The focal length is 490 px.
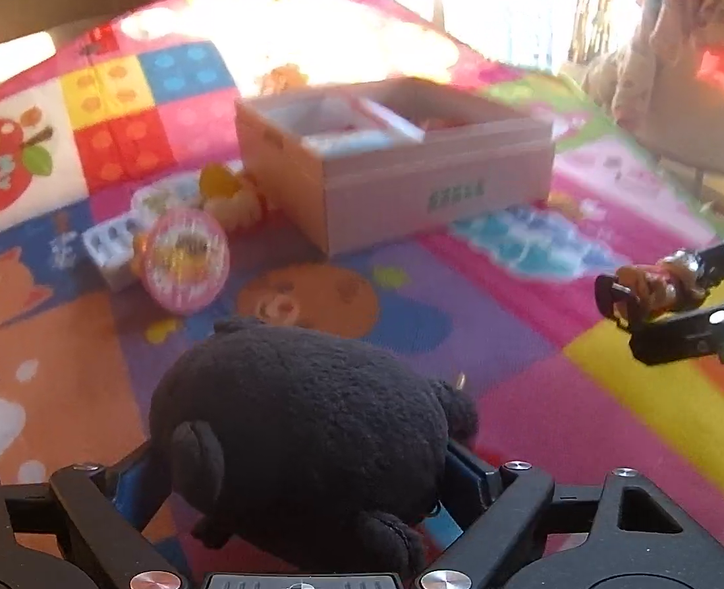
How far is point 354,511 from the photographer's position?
10.8 cm

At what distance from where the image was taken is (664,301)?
197mm

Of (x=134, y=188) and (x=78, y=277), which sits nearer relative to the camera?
(x=78, y=277)

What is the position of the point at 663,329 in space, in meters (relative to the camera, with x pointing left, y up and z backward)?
(-0.129, -0.013, -0.180)

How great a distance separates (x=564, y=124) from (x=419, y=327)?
42.3 cm

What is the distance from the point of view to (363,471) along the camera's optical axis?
110 millimetres

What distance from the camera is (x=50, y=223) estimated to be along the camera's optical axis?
1.310 ft

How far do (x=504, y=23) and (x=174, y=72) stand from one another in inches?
95.32

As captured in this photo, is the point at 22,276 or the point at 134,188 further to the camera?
the point at 134,188

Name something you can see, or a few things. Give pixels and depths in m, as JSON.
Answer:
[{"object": "patchwork play mat", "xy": [661, 413], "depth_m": 0.205}]

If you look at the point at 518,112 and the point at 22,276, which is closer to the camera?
the point at 22,276

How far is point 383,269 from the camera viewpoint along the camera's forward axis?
0.309 meters

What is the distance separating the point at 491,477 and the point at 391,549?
29mm

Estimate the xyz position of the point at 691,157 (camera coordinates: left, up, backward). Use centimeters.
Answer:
(-81.6, 33.9, -97.6)

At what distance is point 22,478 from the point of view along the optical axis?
0.177 metres

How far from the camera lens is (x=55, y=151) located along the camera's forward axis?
0.447 m

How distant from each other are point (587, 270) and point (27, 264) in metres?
0.425

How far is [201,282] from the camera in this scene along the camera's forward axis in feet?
0.901
